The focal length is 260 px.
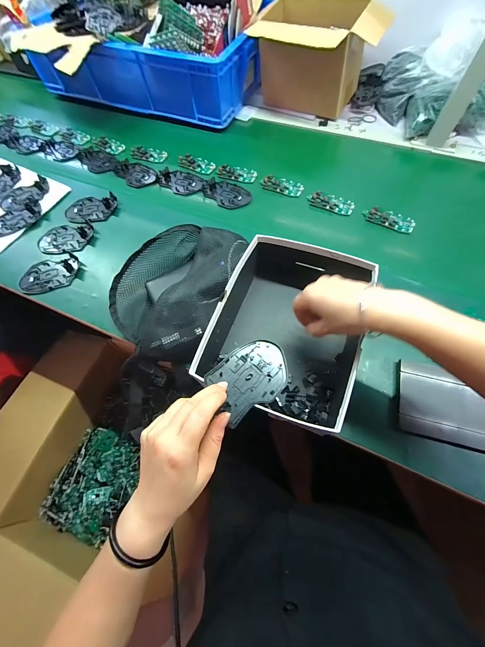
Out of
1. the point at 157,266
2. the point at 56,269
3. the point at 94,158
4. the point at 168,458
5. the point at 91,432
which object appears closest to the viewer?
the point at 168,458

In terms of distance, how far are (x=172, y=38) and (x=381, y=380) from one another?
0.828 meters

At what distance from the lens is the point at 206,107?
65.9 centimetres

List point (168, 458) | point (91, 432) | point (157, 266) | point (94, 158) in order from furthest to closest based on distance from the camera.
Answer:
point (91, 432), point (94, 158), point (157, 266), point (168, 458)

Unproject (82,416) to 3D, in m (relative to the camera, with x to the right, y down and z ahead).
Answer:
(-0.473, 0.276, 0.762)

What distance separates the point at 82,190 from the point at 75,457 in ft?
2.383

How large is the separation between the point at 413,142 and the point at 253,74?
0.473 meters

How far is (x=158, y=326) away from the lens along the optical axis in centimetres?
38.8

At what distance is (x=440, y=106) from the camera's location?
0.578 m

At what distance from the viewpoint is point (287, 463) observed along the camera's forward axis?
0.646m

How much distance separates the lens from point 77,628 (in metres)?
0.242

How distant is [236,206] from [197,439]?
0.492 metres

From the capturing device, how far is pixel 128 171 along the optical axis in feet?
2.076

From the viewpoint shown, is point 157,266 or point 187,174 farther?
point 187,174

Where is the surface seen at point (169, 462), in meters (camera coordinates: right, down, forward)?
(-0.064, 0.122, 0.227)

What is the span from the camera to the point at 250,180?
0.603 m

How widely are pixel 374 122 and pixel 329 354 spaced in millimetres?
659

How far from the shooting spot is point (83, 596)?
25.4cm

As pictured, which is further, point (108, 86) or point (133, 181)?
point (108, 86)

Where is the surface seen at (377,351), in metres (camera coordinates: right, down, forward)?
(0.210, 0.044, 0.400)

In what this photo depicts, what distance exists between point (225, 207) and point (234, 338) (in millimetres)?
308

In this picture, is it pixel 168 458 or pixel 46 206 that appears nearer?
pixel 168 458

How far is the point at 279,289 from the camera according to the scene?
1.545ft
